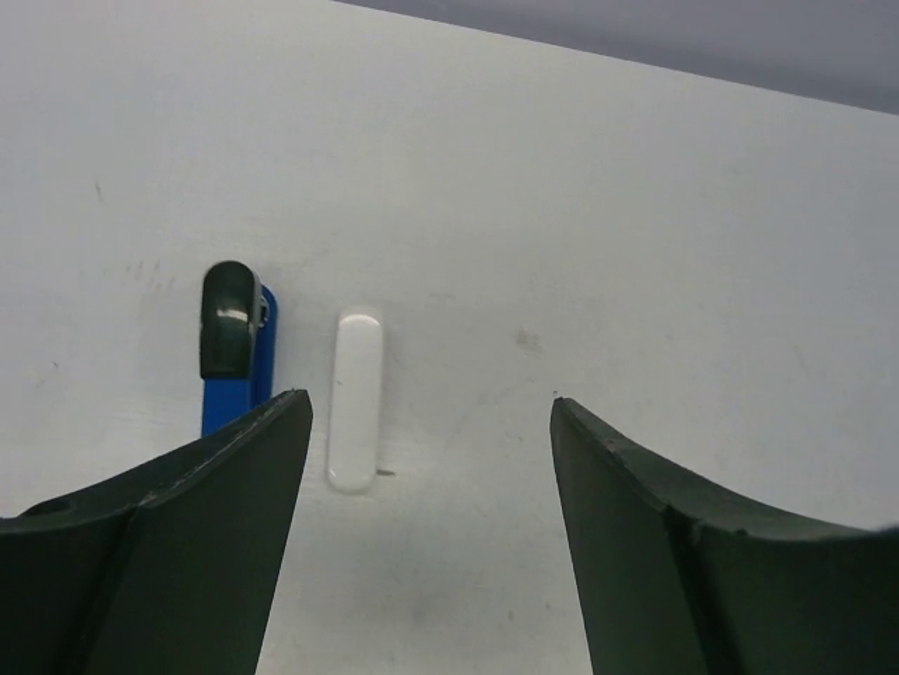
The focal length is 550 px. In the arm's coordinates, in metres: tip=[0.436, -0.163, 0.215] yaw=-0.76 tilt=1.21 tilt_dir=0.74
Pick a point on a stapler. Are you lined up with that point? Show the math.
Stapler: at (232, 359)
Going straight down, the gripper lands at: (376, 472)
Error right in the picture ≈ -0.082 m
Error up in the picture ≈ 0.049 m
Picture right, in the arm's axes = (cos(yaw), sin(yaw)) = (cos(-0.76), sin(-0.76)) = (0.725, -0.689)
Picture up, in the arm's axes = (-sin(yaw), cos(yaw)) = (0.689, 0.725)
Move = error right * picture right + error up * picture up = -0.082 * (0.725, -0.689) + 0.049 * (0.689, 0.725) = (-0.026, 0.092) m
Goal = tip + move = (0.436, -0.163) + (-0.026, 0.092) = (0.410, -0.071) m
Distance to move = sqrt((-0.026)^2 + 0.092^2) = 0.096 m
Lined up (within 0.02 m)? 0.096 >= 0.02, so no
